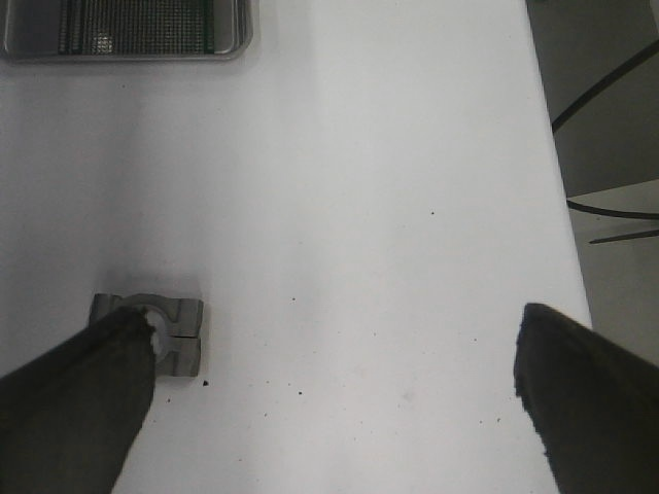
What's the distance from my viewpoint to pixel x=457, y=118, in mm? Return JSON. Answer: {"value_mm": 305}
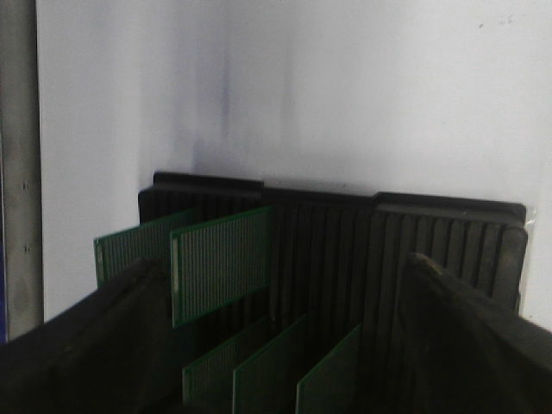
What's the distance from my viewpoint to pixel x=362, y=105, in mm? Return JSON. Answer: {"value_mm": 294}
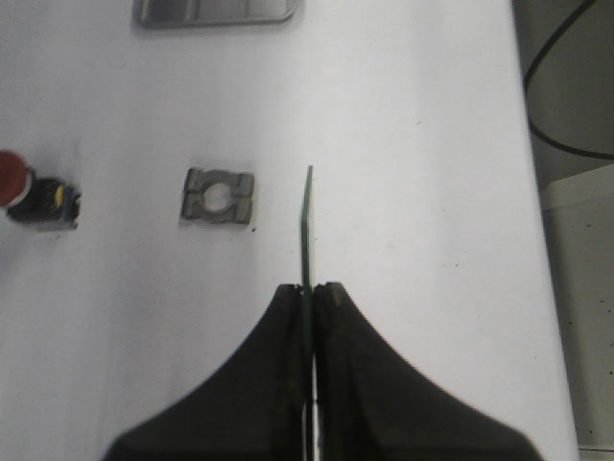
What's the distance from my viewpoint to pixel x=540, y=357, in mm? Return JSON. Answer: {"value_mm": 315}
